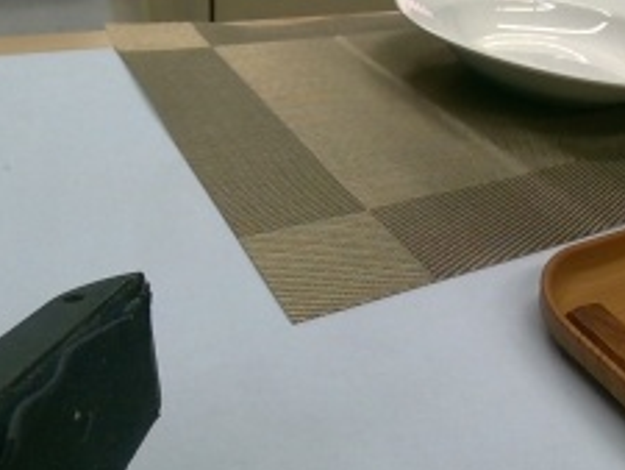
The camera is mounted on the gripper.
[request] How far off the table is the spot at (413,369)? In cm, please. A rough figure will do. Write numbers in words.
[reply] zero centimetres
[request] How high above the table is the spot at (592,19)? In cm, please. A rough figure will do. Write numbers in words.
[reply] two centimetres
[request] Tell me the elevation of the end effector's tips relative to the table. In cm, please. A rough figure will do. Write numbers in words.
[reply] six centimetres
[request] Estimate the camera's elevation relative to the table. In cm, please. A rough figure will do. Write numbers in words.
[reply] fourteen centimetres
